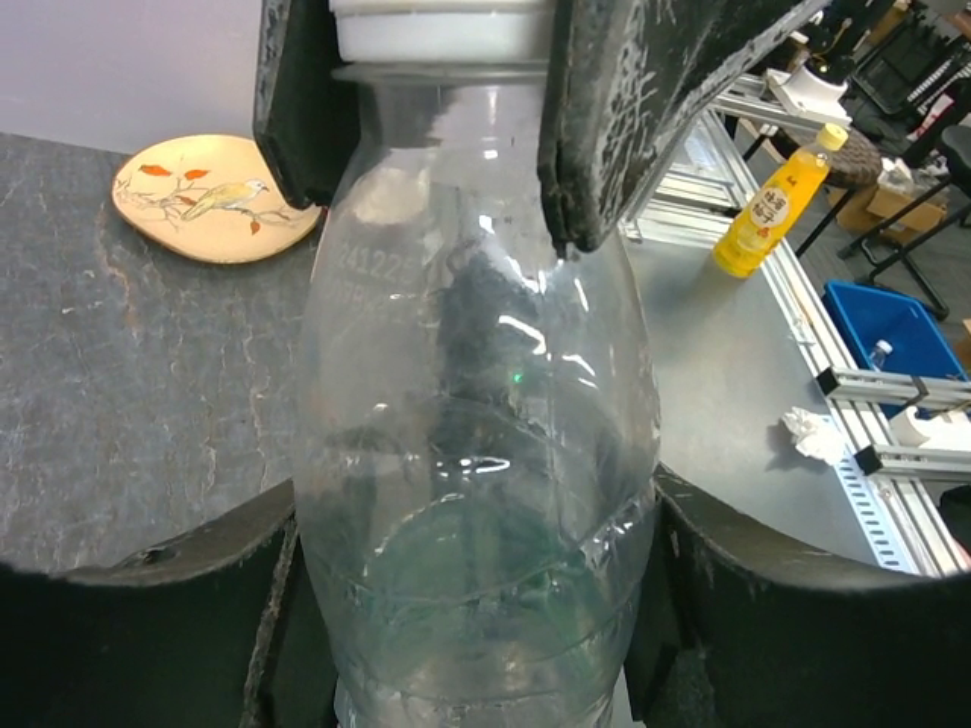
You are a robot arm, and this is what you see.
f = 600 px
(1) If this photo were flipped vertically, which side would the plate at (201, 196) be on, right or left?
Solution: Left
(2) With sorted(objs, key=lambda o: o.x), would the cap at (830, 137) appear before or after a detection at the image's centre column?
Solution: After
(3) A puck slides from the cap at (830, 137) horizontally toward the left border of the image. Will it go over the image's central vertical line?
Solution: Yes
